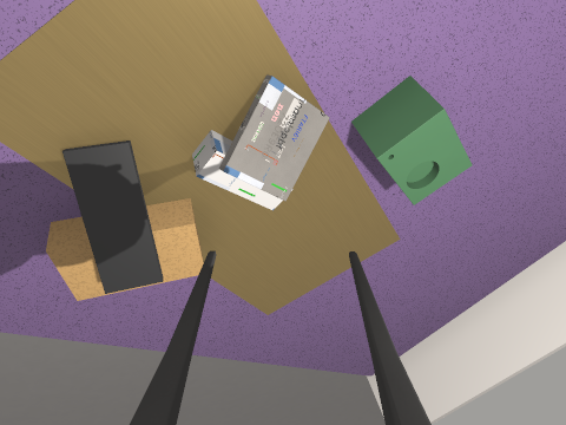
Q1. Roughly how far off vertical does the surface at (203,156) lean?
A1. 1°

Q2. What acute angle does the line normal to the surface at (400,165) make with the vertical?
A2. 0°

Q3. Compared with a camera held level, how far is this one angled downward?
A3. 43°

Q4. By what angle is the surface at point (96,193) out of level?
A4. 25°

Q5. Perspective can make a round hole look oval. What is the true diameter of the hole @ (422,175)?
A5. 3.6 cm

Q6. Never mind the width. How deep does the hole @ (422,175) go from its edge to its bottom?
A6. 1.1 cm

